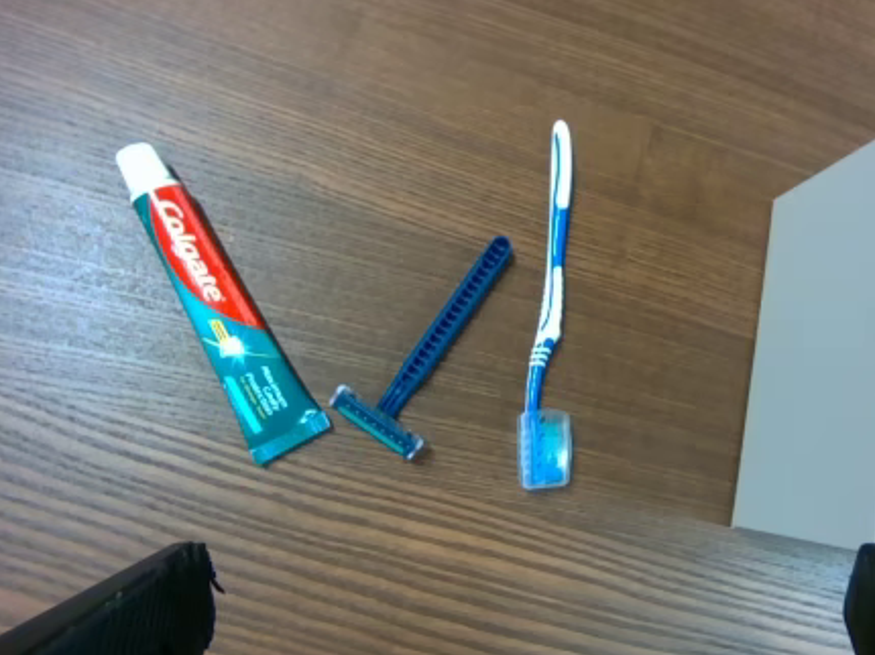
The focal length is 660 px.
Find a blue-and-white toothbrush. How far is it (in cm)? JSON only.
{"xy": [544, 424], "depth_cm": 31.5}
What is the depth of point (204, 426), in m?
0.28
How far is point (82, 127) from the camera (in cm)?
29.0
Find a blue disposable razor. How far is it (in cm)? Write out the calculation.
Location: (377, 420)
Edge pixels: (370, 432), (506, 239)
Apparent size = √((506 − 370)² + (432 − 239)²) = 236 px
Real size ≈ 11.1 cm
Depth = focal length × real size / apparent size = 660 × 11.1 / 236 = 31.0 cm
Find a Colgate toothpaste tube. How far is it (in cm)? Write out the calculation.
Location: (281, 415)
Edge pixels: (143, 142), (295, 446)
Apparent size = √((295 − 143)² + (446 − 142)²) = 340 px
Real size ≈ 14.6 cm
Depth = focal length × real size / apparent size = 660 × 14.6 / 340 = 28.3 cm
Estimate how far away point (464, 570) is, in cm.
30.0
